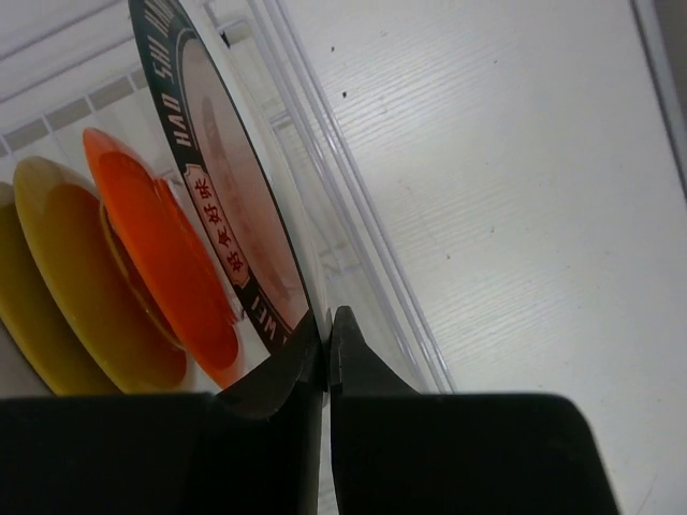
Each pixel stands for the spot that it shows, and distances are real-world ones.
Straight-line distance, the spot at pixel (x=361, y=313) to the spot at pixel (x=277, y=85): seventeen centimetres.
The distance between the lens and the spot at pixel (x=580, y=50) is twenty-nine centimetres.
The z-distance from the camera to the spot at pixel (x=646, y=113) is thirty centimetres.
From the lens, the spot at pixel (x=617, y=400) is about thirty-four centimetres away.
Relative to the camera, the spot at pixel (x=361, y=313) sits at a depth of thirty-one centimetres.
